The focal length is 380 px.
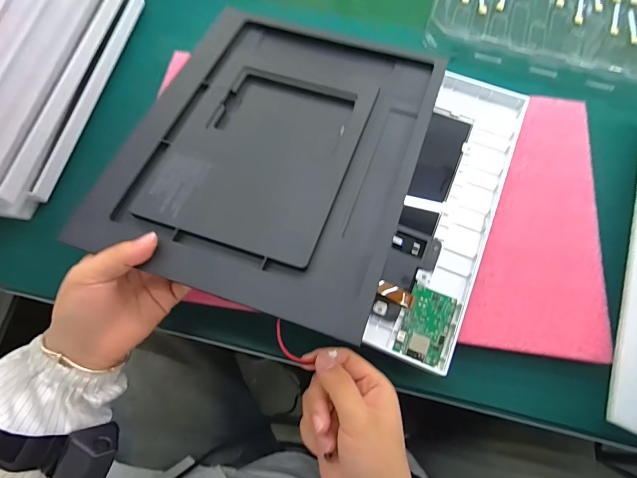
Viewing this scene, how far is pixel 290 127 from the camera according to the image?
14.10 inches

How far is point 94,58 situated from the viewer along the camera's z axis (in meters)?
0.458

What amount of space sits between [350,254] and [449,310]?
112 millimetres

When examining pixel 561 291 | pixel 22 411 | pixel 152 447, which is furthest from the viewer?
pixel 152 447

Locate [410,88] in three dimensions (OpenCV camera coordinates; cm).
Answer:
(8.9, -14.6, 36.4)

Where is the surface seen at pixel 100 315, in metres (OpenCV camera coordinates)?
(-0.159, 0.056, 0.290)

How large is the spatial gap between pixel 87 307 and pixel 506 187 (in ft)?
1.300

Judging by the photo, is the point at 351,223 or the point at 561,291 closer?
the point at 351,223

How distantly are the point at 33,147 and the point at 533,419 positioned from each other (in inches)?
22.11

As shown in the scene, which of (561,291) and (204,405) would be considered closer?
(561,291)

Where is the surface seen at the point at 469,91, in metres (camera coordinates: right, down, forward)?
(0.170, -0.166, 0.419)

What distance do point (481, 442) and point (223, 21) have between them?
630mm

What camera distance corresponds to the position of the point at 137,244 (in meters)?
0.287

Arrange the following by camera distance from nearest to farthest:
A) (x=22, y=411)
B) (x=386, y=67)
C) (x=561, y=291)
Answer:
(x=22, y=411)
(x=561, y=291)
(x=386, y=67)

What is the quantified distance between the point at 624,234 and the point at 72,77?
0.599m

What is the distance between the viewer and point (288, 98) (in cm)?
37.0

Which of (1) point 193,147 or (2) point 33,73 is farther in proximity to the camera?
(2) point 33,73

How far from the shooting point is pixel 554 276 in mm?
354

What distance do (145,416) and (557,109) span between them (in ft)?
1.982

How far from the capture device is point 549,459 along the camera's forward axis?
1.568 feet

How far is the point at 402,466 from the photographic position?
0.869 feet

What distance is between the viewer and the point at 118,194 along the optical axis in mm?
321

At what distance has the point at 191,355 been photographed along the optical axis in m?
0.517
